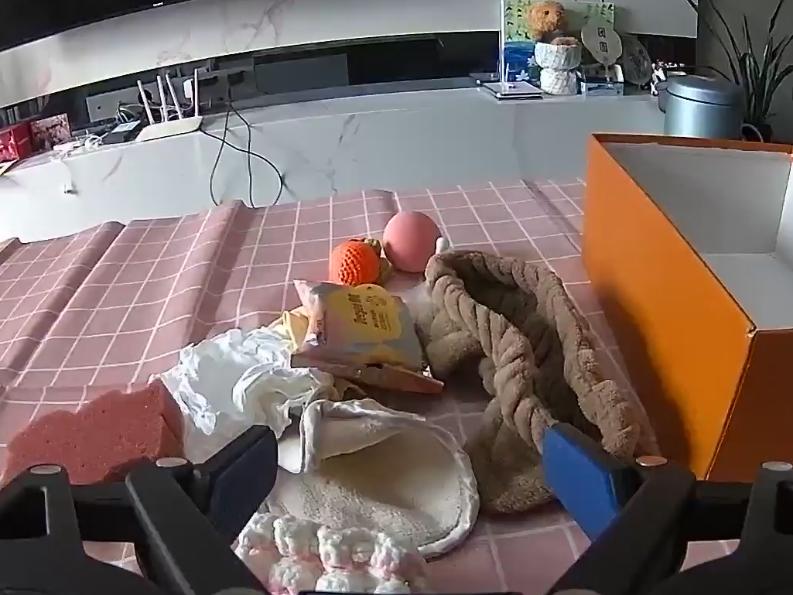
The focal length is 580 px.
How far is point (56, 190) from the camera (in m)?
1.536
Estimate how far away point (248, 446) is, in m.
0.119
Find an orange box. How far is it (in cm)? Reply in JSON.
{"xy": [731, 261], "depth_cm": 48.6}
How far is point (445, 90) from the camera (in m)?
1.743
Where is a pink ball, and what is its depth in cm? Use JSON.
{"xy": [408, 240], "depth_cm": 48.4}
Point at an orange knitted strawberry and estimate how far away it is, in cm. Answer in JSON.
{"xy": [353, 261], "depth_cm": 46.5}
